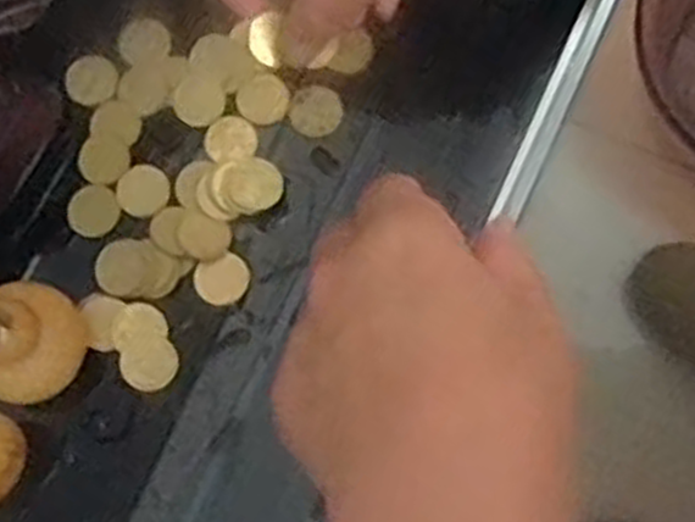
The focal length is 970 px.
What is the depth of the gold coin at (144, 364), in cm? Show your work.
Opposite edges: (117, 364), (179, 364)
True size ≈ 2.2 cm
Apparent size = 179 - 117 = 62 px
Depth = focal length * true size / apparent size = 970 * 2.2 / 62 = 34.4 cm
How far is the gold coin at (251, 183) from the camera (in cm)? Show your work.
Opposite edges: (220, 187), (284, 186)
True size ≈ 2.3 cm
Apparent size = sqrt((284 - 220)^2 + (187 - 186)^2) = 64 px
Depth = focal length * true size / apparent size = 970 * 2.3 / 64 = 34.9 cm
